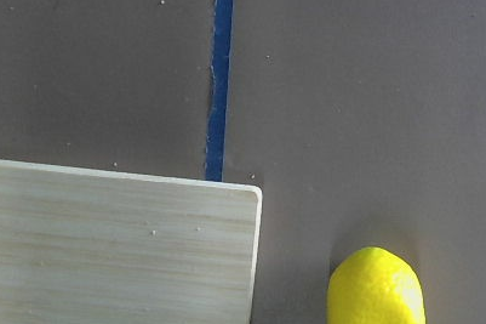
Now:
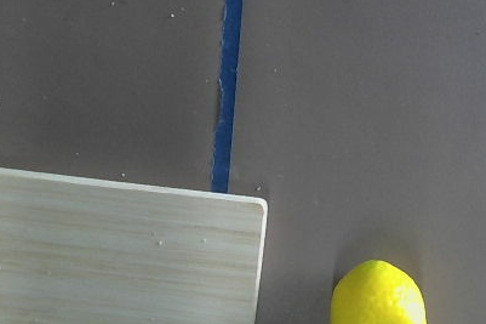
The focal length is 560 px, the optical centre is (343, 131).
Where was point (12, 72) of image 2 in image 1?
[1, 61]
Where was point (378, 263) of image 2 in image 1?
[375, 250]
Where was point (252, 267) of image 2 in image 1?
[247, 256]
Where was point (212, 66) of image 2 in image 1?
[204, 52]
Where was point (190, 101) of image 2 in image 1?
[182, 88]
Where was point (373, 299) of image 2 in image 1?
[370, 285]
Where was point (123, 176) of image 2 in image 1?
[115, 165]
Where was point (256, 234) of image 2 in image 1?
[250, 222]
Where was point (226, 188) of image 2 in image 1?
[219, 176]
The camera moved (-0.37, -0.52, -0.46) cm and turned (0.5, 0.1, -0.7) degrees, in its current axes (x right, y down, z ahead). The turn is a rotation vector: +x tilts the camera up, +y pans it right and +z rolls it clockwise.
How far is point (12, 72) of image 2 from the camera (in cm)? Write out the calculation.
Same point in image 1: (1, 61)
Lens distortion: small
Without the rotation = (1, 61) rotated by (-0.5, -0.1, 0.7) degrees = (1, 62)
Disparity in x = 1 - 12 = -11 px
Pixels from centre = 1 - 343 = -342 px
Depth = (focal length * move right - pixels from centre * move ahead) / disparity = (560 * (-0.37) - (-342) * (-0.46)) / (-11) = (-207.2 - 157.32) / (-11) = -364.52 / (-11) = 33.1 cm
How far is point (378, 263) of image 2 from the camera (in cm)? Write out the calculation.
Same point in image 1: (375, 250)
Lens distortion: small
Without the rotation = (375, 250) rotated by (-0.5, -0.1, 0.7) degrees = (373, 255)
Disparity in y = 255 - 263 = -8 px, too small to triangulate
Depth by eye ≈ 31.3 cm
